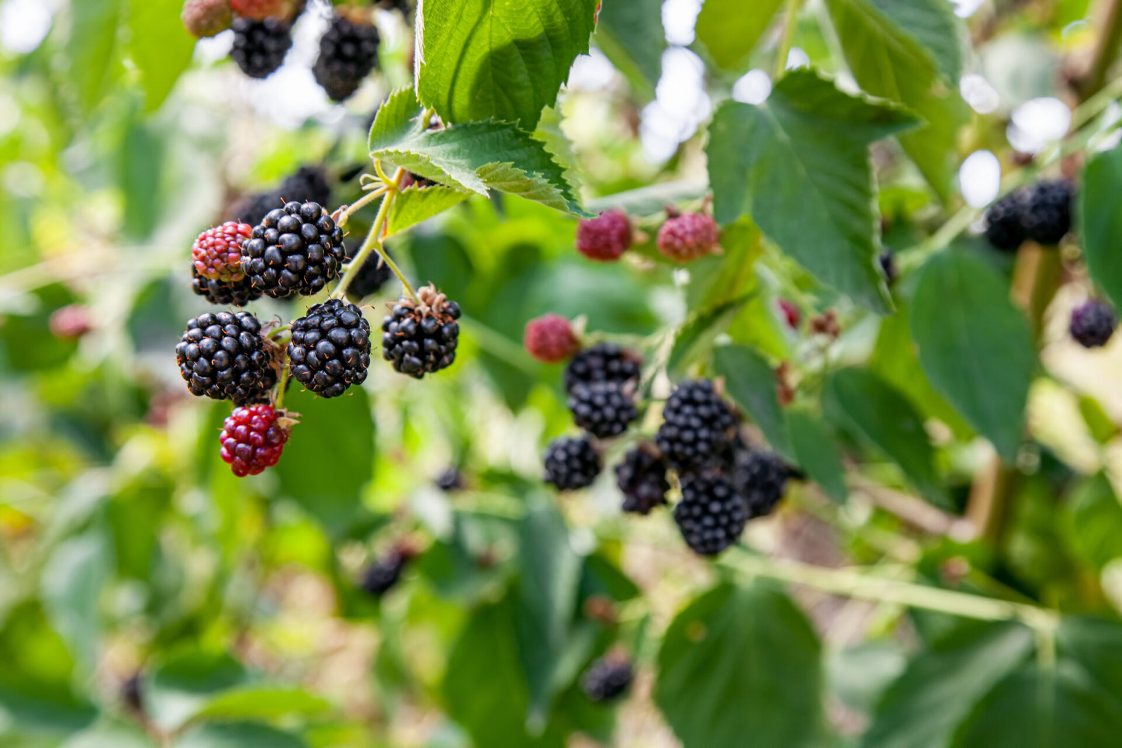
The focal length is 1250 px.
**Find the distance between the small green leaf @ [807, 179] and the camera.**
32.9 cm

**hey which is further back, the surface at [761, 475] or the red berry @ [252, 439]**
The surface at [761, 475]

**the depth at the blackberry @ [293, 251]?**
26.3 cm

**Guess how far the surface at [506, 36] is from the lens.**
27.5 cm

